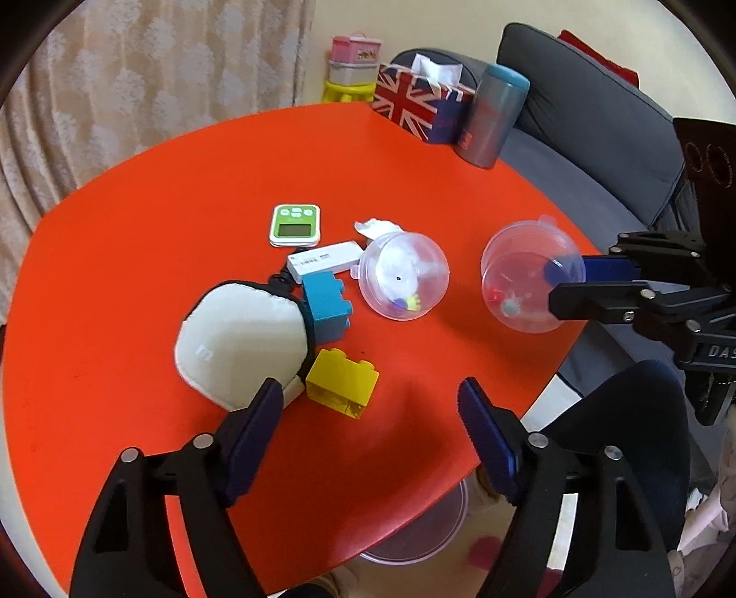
[request] How far away does the surface at <343, 336> sit from the point where this was shot? Round it.
[reply] 18 cm
[request] How far away does the surface at <192, 357> sit from the point where this was shot? Round it.
[reply] 14 cm
[request] How far away does the surface at <285, 101> sit from the point where this was shot? Round it.
[reply] 101 cm
[request] How far away does the surface at <470, 354> sit from the point where this was shot? Round it.
[reply] 19 cm
[request] How far away does the surface at <503, 319> sit from the point where this was shot? Round it.
[reply] 13 cm
